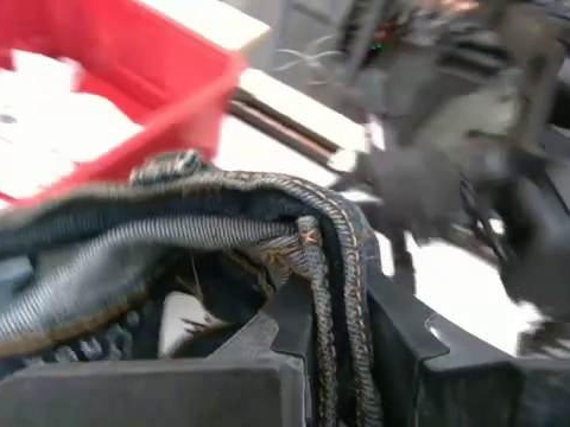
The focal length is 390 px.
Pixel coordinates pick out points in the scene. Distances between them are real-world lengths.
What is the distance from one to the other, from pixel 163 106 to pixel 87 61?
0.666 ft

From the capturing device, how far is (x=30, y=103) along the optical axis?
2.192 feet

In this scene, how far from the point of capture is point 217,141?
0.658m

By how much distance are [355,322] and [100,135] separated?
2.298 ft

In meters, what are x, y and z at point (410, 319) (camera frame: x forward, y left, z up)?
(0.071, -0.024, -0.020)

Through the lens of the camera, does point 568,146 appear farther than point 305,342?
Yes

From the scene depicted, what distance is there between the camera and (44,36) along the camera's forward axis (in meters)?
0.740

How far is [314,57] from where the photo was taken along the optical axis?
2.631 m

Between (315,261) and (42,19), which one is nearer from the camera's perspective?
(315,261)

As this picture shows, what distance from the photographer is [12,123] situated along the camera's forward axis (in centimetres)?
62.8

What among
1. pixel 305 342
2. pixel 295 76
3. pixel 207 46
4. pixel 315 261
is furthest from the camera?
pixel 295 76

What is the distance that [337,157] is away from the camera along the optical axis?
0.851 metres

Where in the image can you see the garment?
[216,220]

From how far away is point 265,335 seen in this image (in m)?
0.067

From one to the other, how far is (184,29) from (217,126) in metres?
0.163

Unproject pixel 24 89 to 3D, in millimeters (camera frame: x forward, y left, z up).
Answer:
(685, 453, 216)

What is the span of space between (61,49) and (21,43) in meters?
0.074

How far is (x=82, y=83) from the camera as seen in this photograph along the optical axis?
77.6cm
